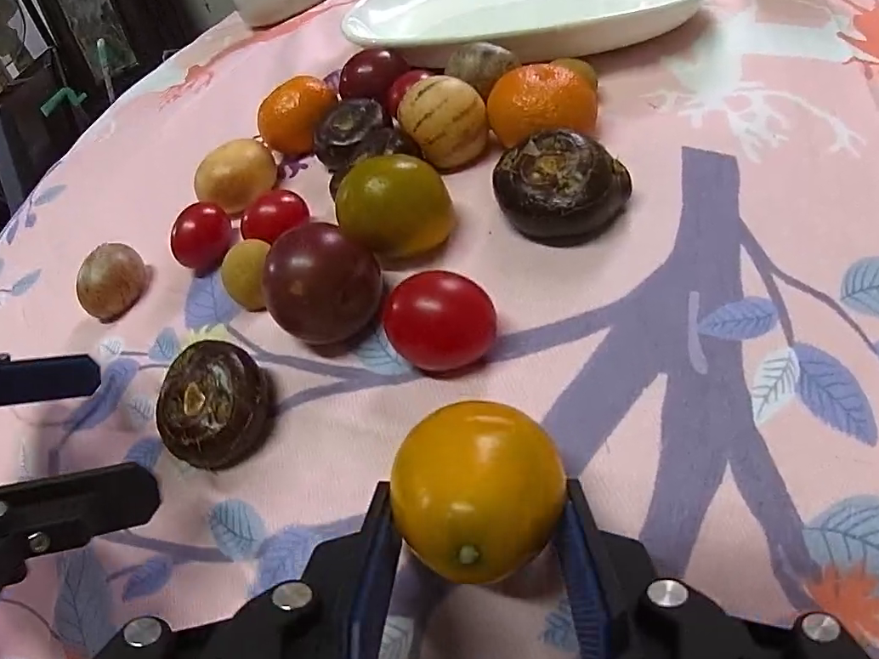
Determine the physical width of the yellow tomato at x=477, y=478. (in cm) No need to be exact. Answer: 4 centimetres.
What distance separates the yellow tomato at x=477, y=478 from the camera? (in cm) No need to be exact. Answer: 9 centimetres.
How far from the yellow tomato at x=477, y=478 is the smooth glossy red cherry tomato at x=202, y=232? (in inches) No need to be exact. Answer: 7 inches.
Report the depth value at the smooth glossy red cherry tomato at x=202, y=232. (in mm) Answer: 209 millimetres.
